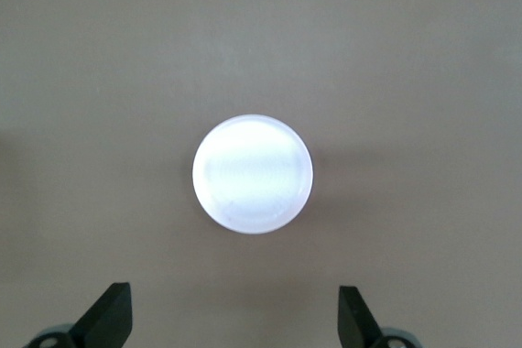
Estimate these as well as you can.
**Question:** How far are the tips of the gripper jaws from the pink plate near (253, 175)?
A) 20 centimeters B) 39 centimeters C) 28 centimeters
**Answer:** B

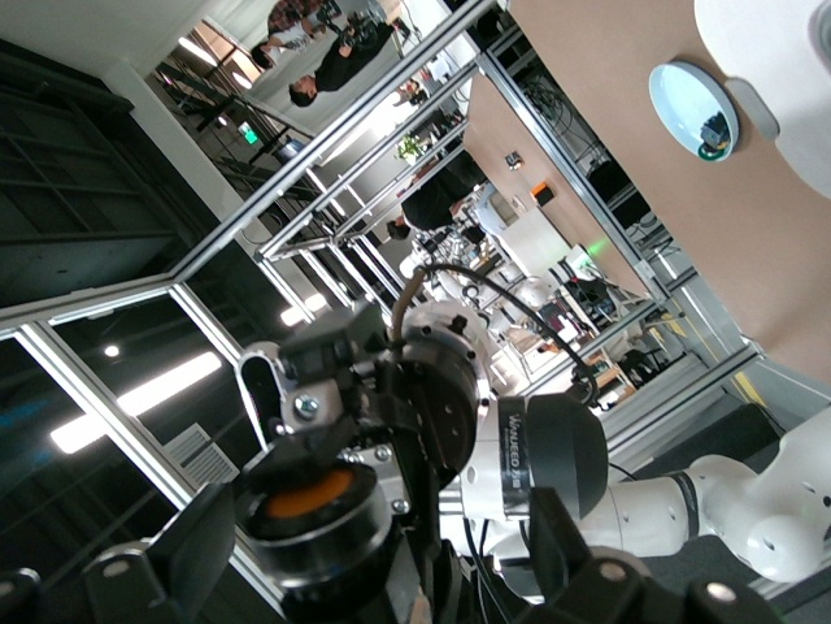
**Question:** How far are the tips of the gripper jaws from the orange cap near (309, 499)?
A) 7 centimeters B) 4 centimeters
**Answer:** B

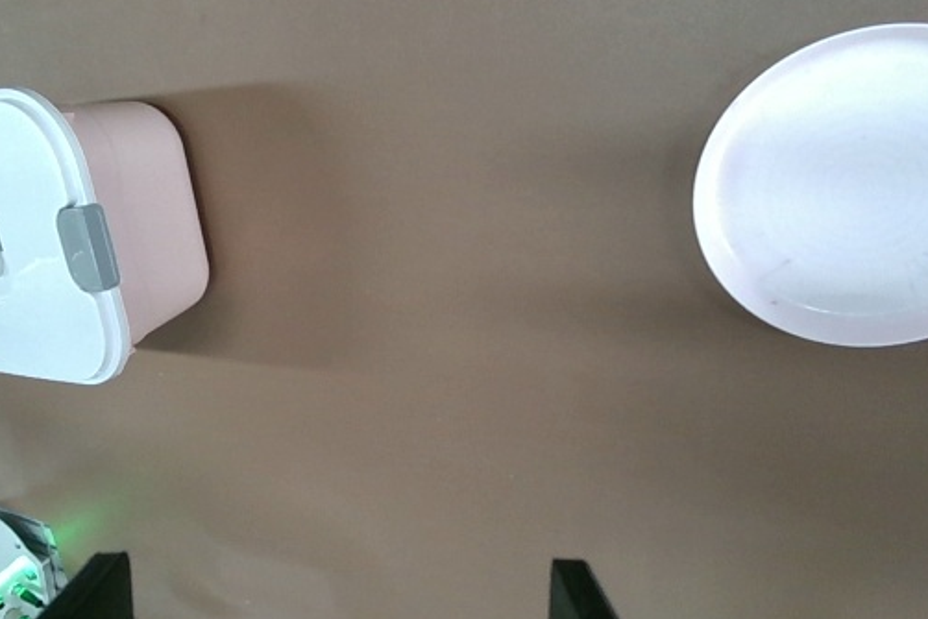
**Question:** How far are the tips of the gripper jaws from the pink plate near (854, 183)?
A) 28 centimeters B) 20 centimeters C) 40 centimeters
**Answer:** C

